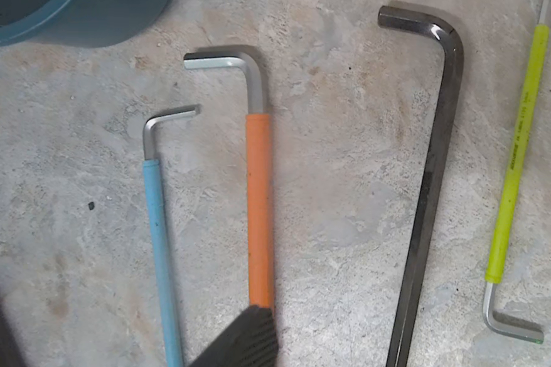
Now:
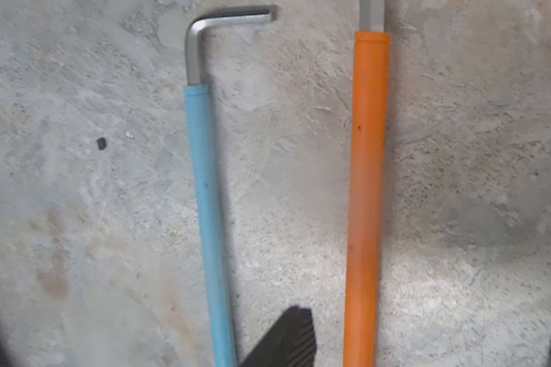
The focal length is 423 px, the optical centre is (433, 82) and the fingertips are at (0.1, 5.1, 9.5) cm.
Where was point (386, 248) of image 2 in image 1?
[278, 256]
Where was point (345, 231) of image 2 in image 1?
[248, 248]
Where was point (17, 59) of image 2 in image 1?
[39, 157]
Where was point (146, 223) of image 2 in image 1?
[120, 257]
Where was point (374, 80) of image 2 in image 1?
[259, 144]
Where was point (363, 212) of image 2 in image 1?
[258, 234]
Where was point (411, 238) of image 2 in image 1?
[295, 247]
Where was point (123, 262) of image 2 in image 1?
[104, 286]
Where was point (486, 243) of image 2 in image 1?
[344, 244]
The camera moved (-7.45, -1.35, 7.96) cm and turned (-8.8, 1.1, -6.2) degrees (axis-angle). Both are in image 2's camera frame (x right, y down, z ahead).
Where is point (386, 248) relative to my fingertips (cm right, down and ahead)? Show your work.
In image 1: (278, 256)
Lens distortion: small
With the camera's turn undone = (278, 256) rotated by (8.8, -1.1, 6.2) degrees = (262, 168)
Parallax in x = 262 − 386 = -124 px
Pixels from centre = 262 − 433 = -171 px
Depth = (focal length × move right − pixels from centre × move ahead) / parallax = (423 × (-7.45) − (-171) × 7.96) / (-124) = (-3151.35 − (-1361.16)) / (-124) = -1790.19 / (-124) = 14.4 cm
Right of the camera ≈ -1.6 cm
Down from the camera ≈ 5.2 cm
Offset = (right, down, depth) − fingertips = (-1.6, 5.2, 14.4) − (0.1, 5.1, 9.5) = (-1.7, 0.1, 4.9) cm
If I closed now, would that point be between the fingertips? no
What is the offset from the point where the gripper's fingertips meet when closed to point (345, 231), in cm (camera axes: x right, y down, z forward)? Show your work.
In image 1: (248, 248)
Lens distortion: small
With the camera's turn undone = (248, 248) rotated by (8.8, -1.1, 6.2) degrees = (234, 158)
Parallax in x = 234 − 345 = -111 px
Pixels from centre = 234 − 433 = -199 px
Depth = (focal length × move right − pixels from centre × move ahead) / parallax = (423 × (-7.45) − (-199) × 7.96) / (-111) = (-3151.35 − (-1584.04)) / (-111) = -1567.31 / (-111) = 14.1 cm
Right of the camera ≈ -2.9 cm
Down from the camera ≈ 4.6 cm
Offset = (right, down, depth) − fingertips = (-2.9, 4.6, 14.1) − (0.1, 5.1, 9.5) = (-3.0, -0.5, 4.6) cm
If I closed now, would that point be between the fingertips? no
